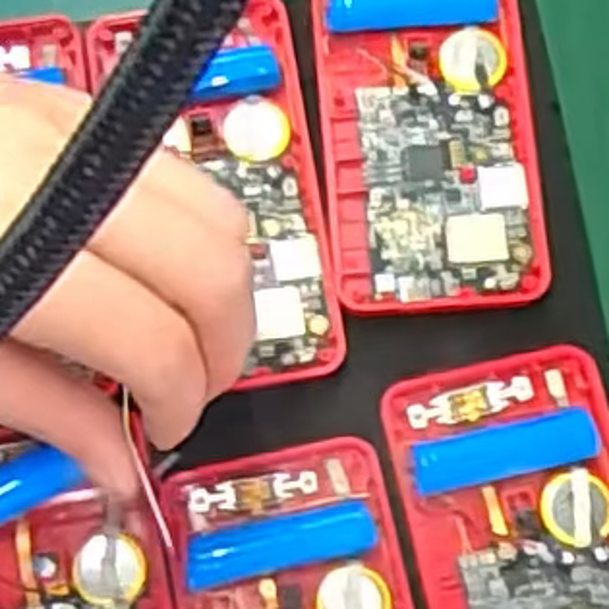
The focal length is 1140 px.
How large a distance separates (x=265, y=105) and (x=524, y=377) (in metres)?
0.113

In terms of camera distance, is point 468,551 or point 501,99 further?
point 501,99

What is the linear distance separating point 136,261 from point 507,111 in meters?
0.162

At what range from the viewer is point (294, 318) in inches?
13.19

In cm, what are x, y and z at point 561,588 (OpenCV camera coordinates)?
(7.0, 7.8, 31.7)

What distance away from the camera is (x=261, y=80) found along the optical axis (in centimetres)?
34.8

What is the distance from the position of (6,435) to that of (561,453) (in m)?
0.156

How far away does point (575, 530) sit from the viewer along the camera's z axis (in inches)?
12.58

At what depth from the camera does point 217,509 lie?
1.063 feet

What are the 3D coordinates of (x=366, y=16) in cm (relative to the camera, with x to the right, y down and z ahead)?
(1.9, -8.9, 35.5)

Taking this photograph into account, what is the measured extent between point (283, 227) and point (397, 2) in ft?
0.261

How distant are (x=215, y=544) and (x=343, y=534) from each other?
0.115 ft

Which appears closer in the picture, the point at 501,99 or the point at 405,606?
the point at 405,606

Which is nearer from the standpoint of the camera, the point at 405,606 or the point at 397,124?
the point at 405,606

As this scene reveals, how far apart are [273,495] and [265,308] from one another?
0.178 ft

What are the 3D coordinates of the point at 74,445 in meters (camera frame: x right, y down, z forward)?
(-0.052, 0.032, 0.256)

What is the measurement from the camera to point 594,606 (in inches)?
12.46

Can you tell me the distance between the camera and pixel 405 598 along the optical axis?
1.032ft

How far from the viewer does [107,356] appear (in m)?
0.227

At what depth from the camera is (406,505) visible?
1.051ft

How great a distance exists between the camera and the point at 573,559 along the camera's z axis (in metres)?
0.319
